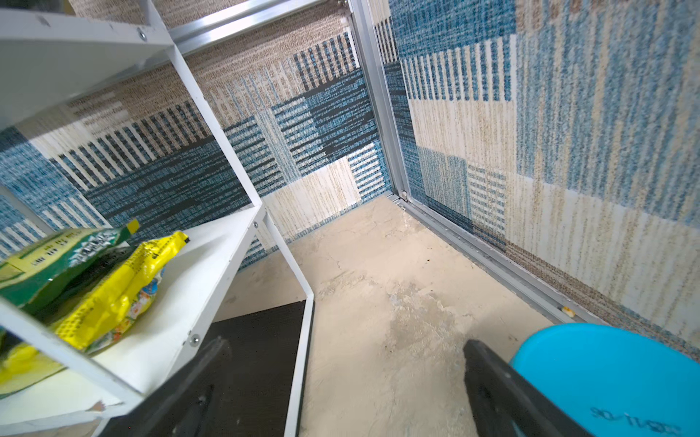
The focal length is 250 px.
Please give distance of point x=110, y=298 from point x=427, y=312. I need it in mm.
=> approx. 309 millimetres
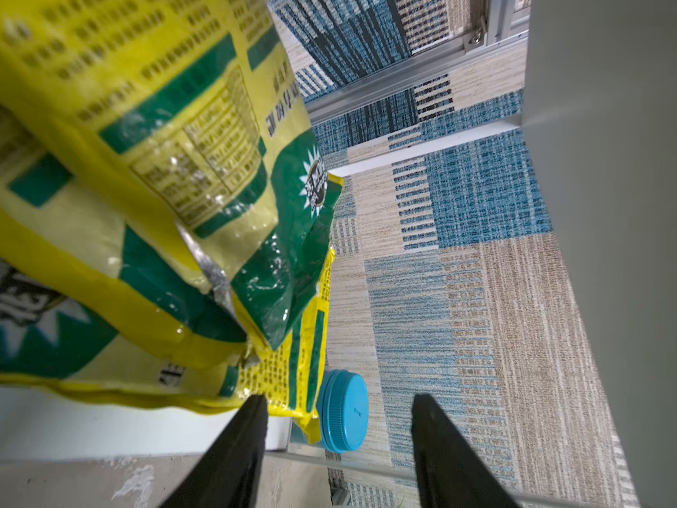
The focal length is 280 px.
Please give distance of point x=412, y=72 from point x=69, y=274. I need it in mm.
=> approx. 550 millimetres
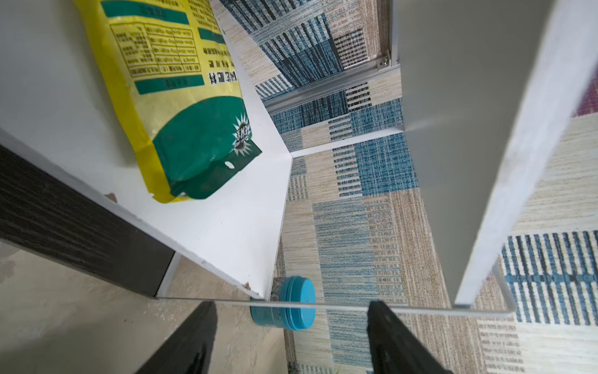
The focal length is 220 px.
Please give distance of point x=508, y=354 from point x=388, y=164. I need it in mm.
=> approx. 440 millimetres
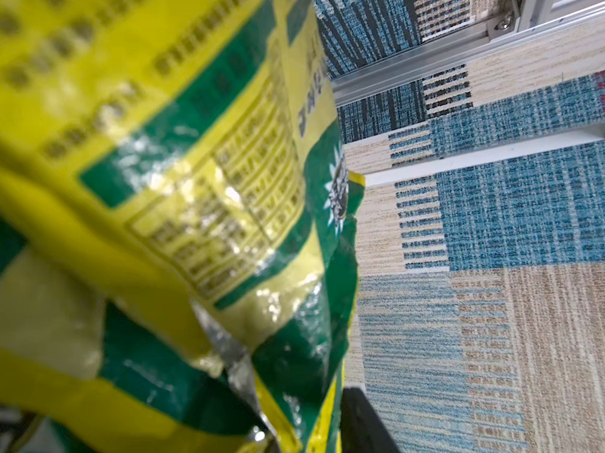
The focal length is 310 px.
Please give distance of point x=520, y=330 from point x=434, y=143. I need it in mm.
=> approx. 276 millimetres
